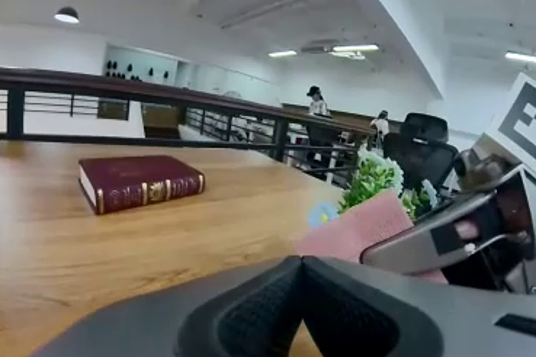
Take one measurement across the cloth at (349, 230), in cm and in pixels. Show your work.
Physical span ≈ 3.4 cm
Endpoints: (341, 214), (361, 252)
Span in the image = √((361 − 341)² + (252 − 214)²) = 43 px
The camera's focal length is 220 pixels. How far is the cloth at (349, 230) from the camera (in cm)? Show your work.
Distance from the camera = focal length × physical span / span in the image = 220 × 3.4 / 43 = 17.4 cm
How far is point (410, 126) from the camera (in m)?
1.37
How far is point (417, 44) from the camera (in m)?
2.45
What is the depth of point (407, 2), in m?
2.06
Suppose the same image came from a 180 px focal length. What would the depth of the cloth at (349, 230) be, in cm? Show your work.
Distance from the camera = focal length × physical span / span in the image = 180 × 3.4 / 43 = 14.2 cm
